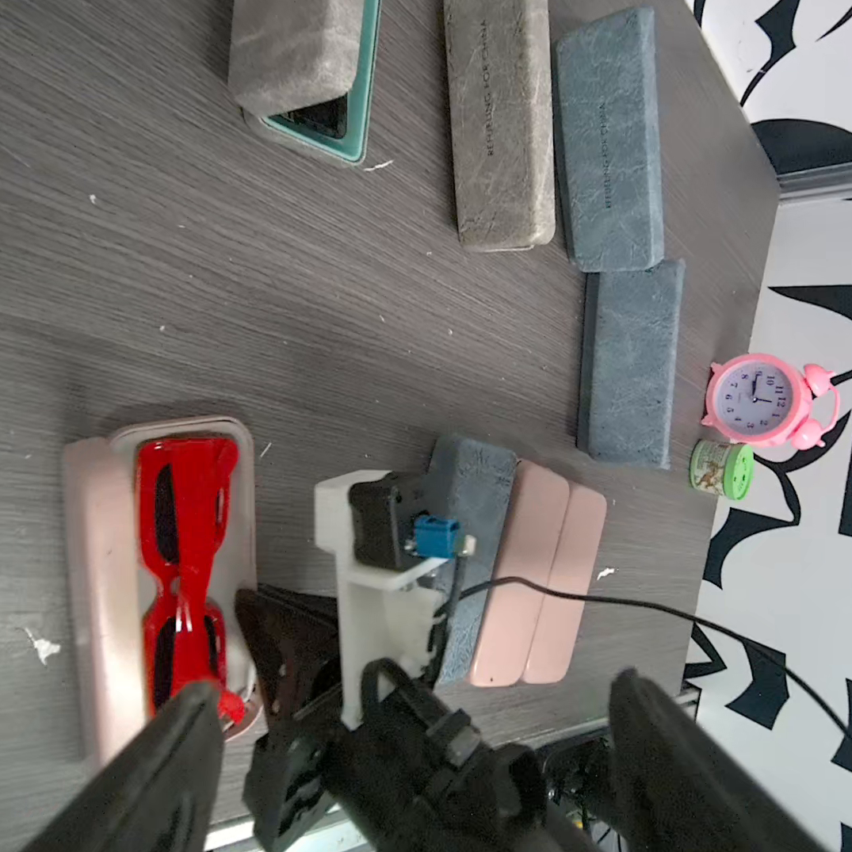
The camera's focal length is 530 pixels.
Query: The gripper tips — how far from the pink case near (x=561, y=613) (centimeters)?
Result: approximately 39.7 centimetres
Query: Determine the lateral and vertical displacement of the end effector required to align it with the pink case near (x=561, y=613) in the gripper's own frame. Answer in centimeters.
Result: 13.5 centimetres to the right / 25.7 centimetres down
